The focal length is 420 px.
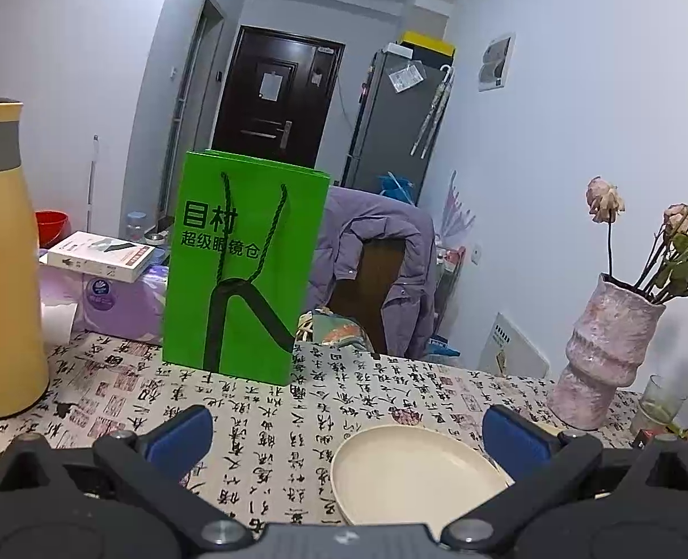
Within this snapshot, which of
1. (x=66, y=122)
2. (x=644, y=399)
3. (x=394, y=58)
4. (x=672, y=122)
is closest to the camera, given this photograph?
(x=644, y=399)

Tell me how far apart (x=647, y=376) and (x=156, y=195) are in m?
3.454

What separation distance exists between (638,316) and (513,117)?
158.8cm

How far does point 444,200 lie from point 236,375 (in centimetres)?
224.8

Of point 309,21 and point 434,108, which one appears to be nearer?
point 434,108

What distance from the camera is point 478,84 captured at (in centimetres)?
231.7

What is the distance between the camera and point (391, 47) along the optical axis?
9.040 feet

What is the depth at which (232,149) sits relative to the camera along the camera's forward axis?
4.580 m

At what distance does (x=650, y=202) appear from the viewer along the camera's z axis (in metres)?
0.930

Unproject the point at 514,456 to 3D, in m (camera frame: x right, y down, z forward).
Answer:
(0.051, 0.052, 0.111)

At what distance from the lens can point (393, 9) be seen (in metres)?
3.955

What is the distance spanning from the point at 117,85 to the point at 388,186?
6.247 feet

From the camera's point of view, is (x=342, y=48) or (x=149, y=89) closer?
(x=149, y=89)

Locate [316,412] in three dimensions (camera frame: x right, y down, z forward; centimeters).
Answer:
(-3.4, 16.4, 50.6)

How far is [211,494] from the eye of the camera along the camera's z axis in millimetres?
343

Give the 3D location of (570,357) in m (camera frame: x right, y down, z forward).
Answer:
(0.368, 0.122, 0.609)

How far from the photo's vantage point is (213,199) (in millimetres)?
471

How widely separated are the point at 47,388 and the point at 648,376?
45.77 inches

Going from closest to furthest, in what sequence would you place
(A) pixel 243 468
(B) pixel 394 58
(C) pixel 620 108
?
(A) pixel 243 468 < (C) pixel 620 108 < (B) pixel 394 58

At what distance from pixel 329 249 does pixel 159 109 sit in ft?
7.707

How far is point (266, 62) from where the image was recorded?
14.136 ft

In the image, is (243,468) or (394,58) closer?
(243,468)

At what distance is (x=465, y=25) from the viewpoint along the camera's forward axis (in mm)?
2700
